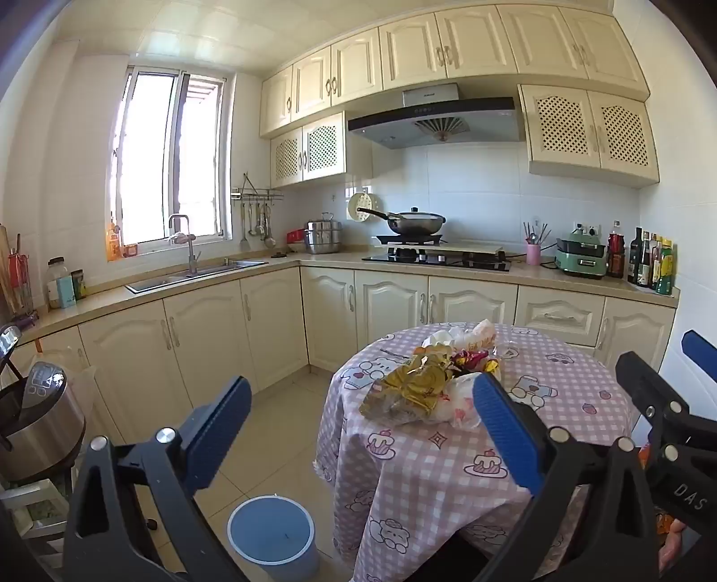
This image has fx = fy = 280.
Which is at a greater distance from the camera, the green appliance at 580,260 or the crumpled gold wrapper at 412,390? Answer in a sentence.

From the camera's viewpoint, the farther of the green appliance at 580,260 and the crumpled gold wrapper at 412,390 is the green appliance.

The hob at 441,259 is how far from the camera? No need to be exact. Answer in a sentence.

The distance between the camera and the hob at 441,259 comes out to 127 centimetres.

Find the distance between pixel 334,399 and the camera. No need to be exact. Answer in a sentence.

The distance between the camera and pixel 334,399 comes out to 54 centimetres.

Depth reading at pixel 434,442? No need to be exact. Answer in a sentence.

The distance between the camera and pixel 434,442 comes out to 32 centimetres.

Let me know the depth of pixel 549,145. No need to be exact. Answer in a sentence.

The depth of pixel 549,145 is 94 centimetres.

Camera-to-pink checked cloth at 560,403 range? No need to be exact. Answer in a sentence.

From the look of it, the pink checked cloth at 560,403 is 35 centimetres from the camera.

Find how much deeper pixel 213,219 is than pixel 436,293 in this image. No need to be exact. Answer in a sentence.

The depth of pixel 213,219 exceeds that of pixel 436,293 by 60 centimetres.

